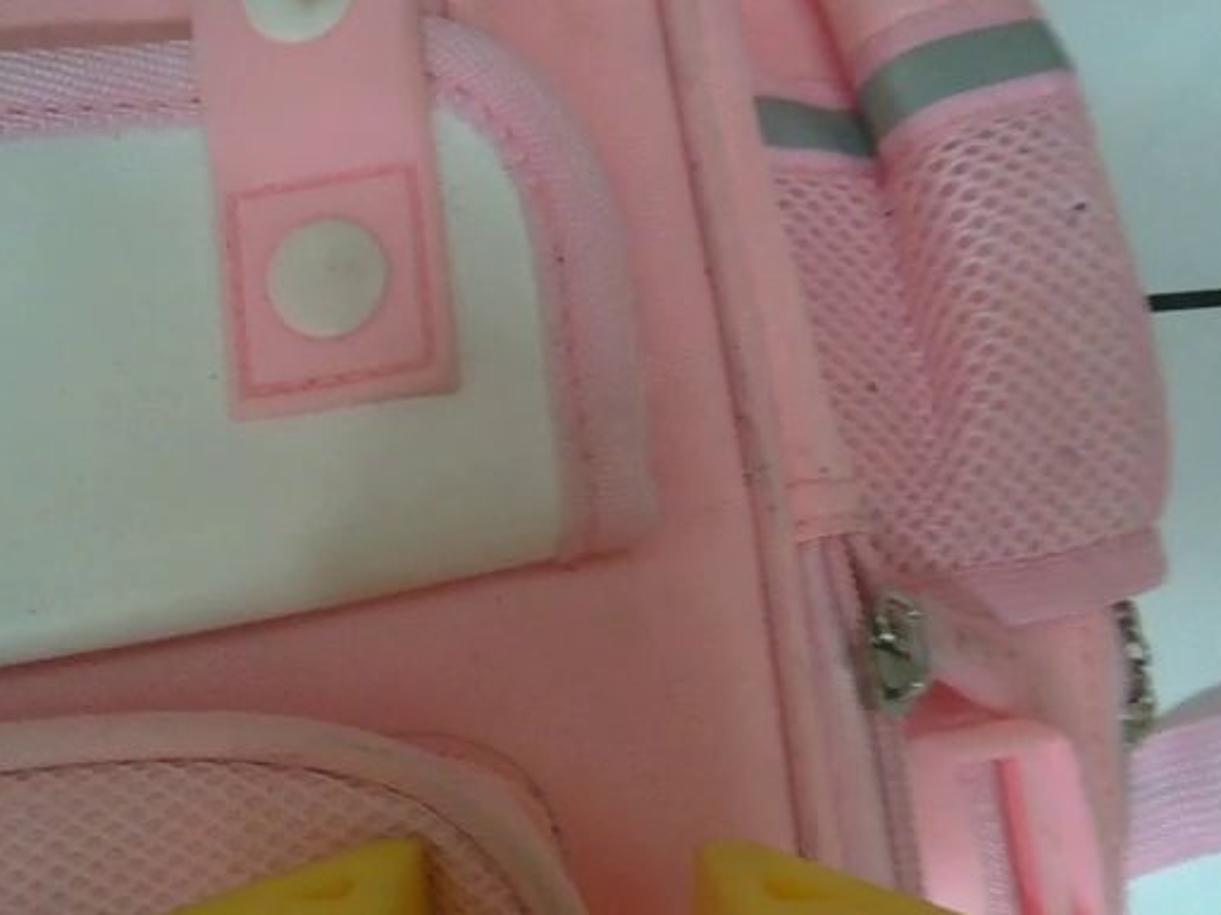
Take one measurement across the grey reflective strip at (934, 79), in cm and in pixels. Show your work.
Physical span ≈ 3.2 cm
Opposite edges: (862, 107), (1052, 35)
Span in the image = sqrt((1052 - 862)^2 + (107 - 35)^2) = 203 px
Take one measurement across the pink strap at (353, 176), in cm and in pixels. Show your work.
Physical span ≈ 2.3 cm
Opposite edges: (215, 190), (433, 168)
Span in the image = sqrt((433 - 215)^2 + (190 - 168)^2) = 219 px
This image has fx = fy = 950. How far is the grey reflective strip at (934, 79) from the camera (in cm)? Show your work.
Distance from the camera = focal length * physical span / span in the image = 950 * 3.2 / 203 = 15.0 cm
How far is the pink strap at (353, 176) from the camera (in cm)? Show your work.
Distance from the camera = focal length * physical span / span in the image = 950 * 2.3 / 219 = 10.0 cm
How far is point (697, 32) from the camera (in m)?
0.122
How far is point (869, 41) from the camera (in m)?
0.143
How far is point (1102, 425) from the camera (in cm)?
14.2
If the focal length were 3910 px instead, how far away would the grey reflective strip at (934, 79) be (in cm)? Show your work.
Distance from the camera = focal length * physical span / span in the image = 3910 * 3.2 / 203 = 61.6 cm
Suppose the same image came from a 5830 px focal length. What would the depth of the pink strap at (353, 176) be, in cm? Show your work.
Distance from the camera = focal length * physical span / span in the image = 5830 * 2.3 / 219 = 61.2 cm
